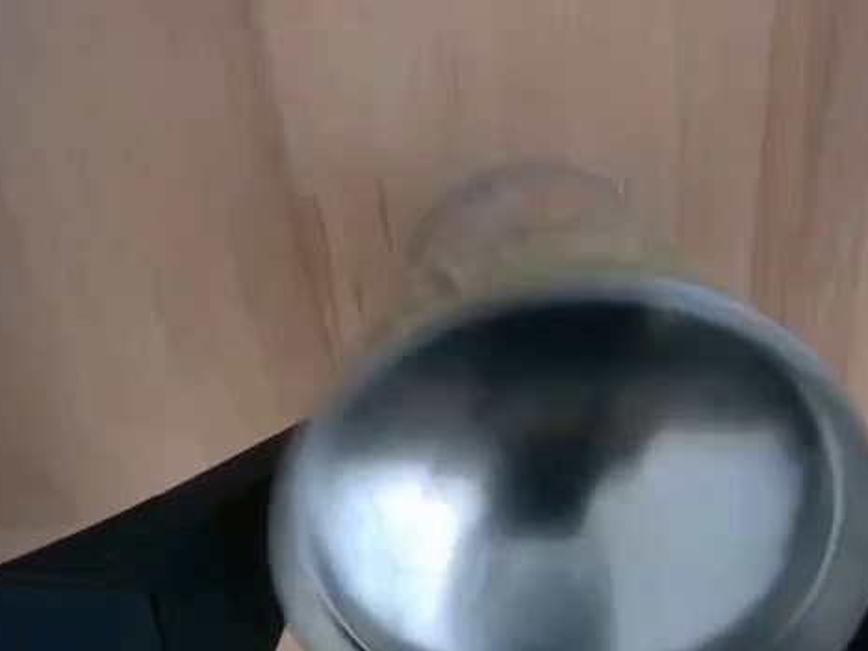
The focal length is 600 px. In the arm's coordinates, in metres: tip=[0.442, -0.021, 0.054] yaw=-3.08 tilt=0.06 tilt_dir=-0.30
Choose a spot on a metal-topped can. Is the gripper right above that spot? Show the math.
Metal-topped can: at (574, 462)
Where the gripper would land: (543, 439)
Gap right in the picture ≈ 0.001 m
Gap up in the picture ≈ 0.018 m (measured parallel to the ground, though from here the point appears below the landing spot)
Picture right, in the arm's axes = (cos(yaw), sin(yaw)) = (cos(-3.08), sin(-3.08)) = (-0.998, -0.062)
Picture up, in the arm's axes = (-sin(yaw), cos(yaw)) = (0.062, -0.998)
Move = gap right × picture right + gap up × picture up = 0.001 × (-0.998, -0.062) + 0.018 × (0.062, -0.998) = (0.000, -0.018) m
Target = tip + move = (0.442, -0.021) + (0.000, -0.018) = (0.442, -0.039) m
Distance to move = √(0.000² + (-0.018)²) = 0.018 m
Lined up (within 0.02 m)? 0.018 < 0.02, so yes
